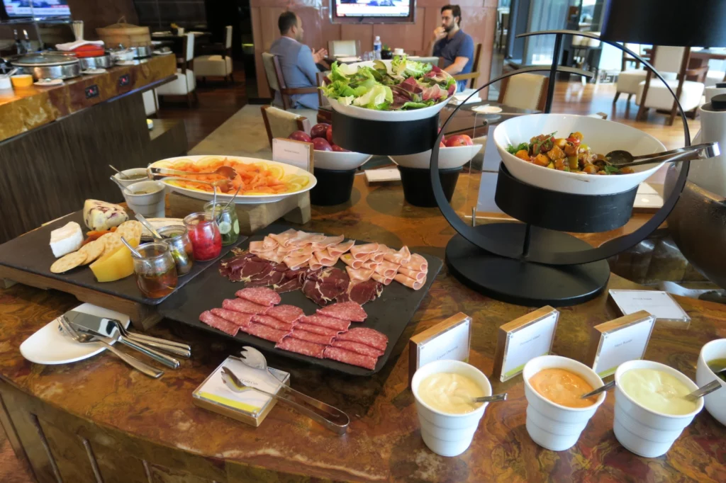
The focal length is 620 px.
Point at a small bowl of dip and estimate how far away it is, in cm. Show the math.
Pixel: (651, 406)
Opposite edges: (647, 457), (655, 362)
Size in the image = √((655 - 647)² + (457 - 362)²) = 95 px
Actual size ≈ 11.1 cm
Distance from the camera = focal length · actual size / size in the image = 620 · 11.1 / 95 = 72.4 cm
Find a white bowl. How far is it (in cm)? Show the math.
Pixel: (593, 137)
Opposite edges: (495, 143), (663, 163)
Size in the image = √((663 - 495)² + (163 - 143)²) = 169 px
Actual size ≈ 27.4 cm
Distance from the camera = focal length · actual size / size in the image = 620 · 27.4 / 169 = 100.5 cm
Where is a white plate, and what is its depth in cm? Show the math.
Pixel: (240, 197)
Opposite edges: (149, 165), (314, 185)
Size in the image = √((314 - 149)² + (185 - 165)²) = 166 px
Actual size ≈ 30.9 cm
Distance from the camera = focal length · actual size / size in the image = 620 · 30.9 / 166 = 115.4 cm
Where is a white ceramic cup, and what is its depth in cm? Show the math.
Pixel: (444, 423)
Opposite edges: (447, 455), (450, 360)
Size in the image = √((450 - 447)² + (455 - 360)²) = 95 px
Actual size ≈ 11.0 cm
Distance from the camera = focal length · actual size / size in the image = 620 · 11.0 / 95 = 71.8 cm
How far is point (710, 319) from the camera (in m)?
0.962
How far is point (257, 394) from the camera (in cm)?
78.3
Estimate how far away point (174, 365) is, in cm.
84.1
